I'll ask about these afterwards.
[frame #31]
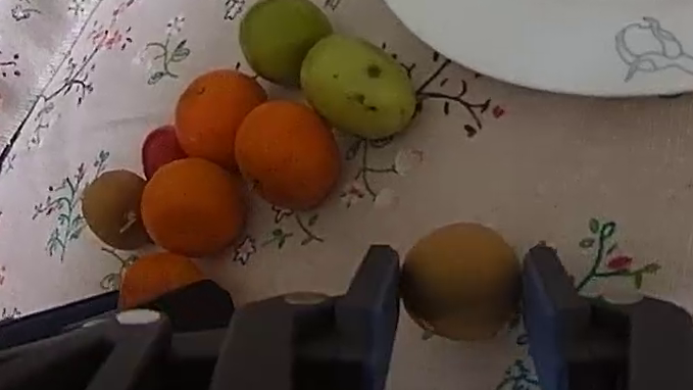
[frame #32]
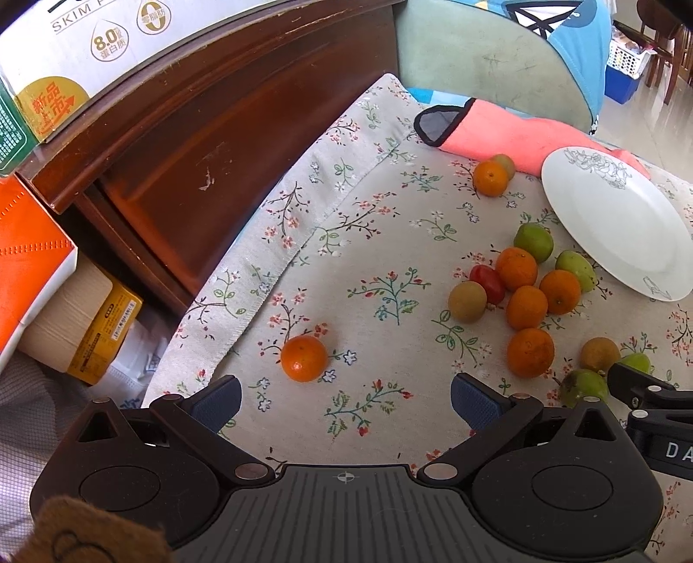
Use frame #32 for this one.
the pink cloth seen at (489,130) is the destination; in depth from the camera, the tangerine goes farther
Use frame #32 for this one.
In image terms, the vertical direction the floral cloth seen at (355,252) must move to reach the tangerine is down.
